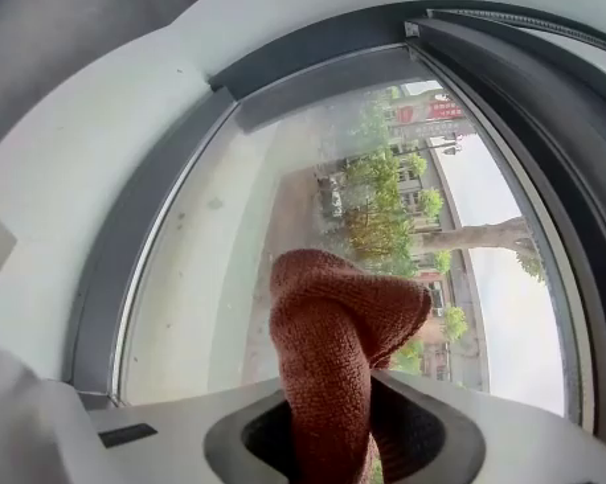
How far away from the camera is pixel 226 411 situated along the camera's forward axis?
0.06m

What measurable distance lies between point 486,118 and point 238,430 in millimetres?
313

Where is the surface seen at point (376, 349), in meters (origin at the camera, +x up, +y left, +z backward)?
(-0.048, -0.031, -0.077)

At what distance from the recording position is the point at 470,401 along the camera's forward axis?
3.9 centimetres

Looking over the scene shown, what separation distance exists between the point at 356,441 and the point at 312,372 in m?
0.04

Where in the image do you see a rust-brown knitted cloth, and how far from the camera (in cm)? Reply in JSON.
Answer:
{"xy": [331, 348], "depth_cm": 6.3}

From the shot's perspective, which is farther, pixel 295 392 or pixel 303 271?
pixel 303 271

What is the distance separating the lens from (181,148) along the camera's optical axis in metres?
0.47

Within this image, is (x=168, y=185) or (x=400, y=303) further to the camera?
(x=168, y=185)

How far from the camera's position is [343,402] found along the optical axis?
60 millimetres

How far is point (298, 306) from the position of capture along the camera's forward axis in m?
0.07

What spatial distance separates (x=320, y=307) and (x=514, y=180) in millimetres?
206

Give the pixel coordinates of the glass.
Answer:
[257,202]

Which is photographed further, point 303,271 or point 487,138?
point 487,138

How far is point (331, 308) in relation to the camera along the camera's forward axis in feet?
0.24

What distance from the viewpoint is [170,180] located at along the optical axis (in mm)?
435

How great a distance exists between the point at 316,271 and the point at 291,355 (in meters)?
0.03

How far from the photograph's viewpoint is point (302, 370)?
6.2 centimetres

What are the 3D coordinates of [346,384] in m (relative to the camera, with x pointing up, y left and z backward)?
(-0.051, -0.014, -0.060)
